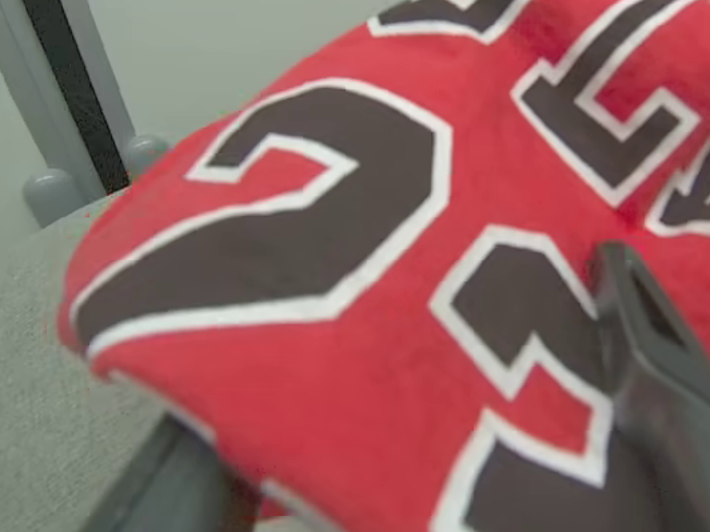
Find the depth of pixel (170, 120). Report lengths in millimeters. About 597 millimeters.
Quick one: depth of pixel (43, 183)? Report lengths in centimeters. About 57.3 centimeters.
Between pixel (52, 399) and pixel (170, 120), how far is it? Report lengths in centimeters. About 38.1 centimeters.
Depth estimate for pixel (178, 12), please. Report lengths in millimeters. About 545 millimeters.
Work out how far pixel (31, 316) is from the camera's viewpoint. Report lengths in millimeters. About 307 millimeters.
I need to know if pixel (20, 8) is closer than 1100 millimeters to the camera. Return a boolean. True
